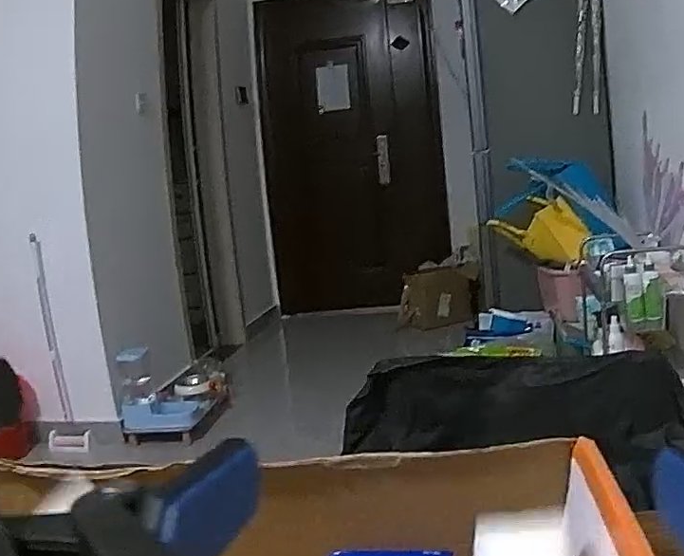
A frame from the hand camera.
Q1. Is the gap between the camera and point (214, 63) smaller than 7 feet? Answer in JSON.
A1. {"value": false}

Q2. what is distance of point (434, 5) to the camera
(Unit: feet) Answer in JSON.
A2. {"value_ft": 14.4}

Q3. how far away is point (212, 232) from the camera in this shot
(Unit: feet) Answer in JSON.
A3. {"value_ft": 12.8}

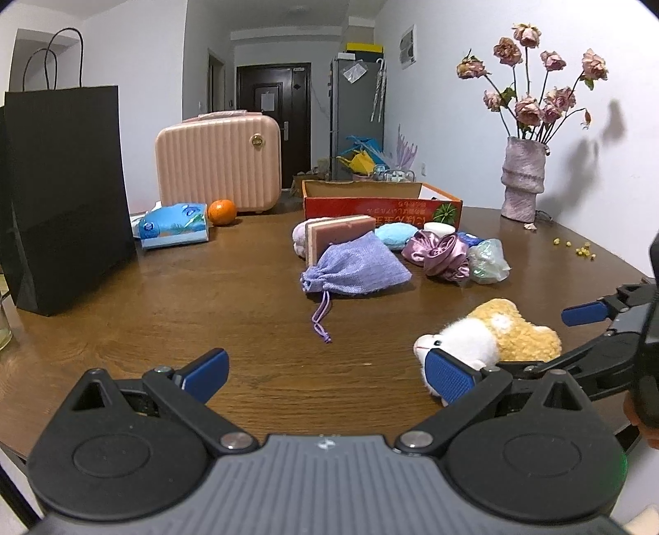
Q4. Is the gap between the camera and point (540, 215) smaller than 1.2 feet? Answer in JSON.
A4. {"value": false}

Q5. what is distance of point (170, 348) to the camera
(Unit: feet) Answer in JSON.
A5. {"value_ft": 0.9}

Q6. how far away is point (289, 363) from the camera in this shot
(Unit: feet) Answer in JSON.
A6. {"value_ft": 0.9}

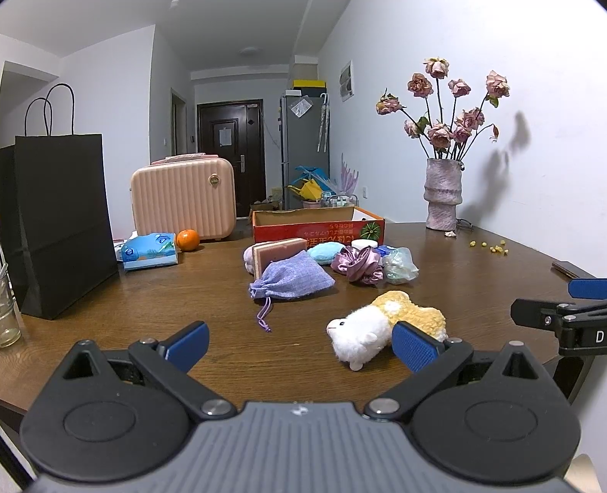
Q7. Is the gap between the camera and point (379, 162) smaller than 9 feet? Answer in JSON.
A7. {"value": true}

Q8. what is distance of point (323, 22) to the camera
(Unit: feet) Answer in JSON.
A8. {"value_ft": 8.1}

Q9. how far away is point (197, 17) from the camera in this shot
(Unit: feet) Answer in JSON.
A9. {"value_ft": 7.4}

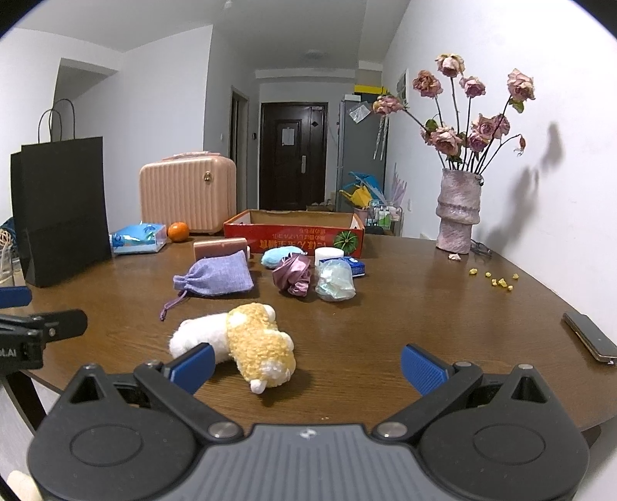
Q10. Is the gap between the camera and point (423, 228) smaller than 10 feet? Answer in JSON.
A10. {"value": true}

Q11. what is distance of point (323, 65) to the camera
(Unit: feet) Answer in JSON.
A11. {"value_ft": 12.1}

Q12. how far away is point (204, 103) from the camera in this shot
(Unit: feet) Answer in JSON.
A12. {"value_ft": 8.3}

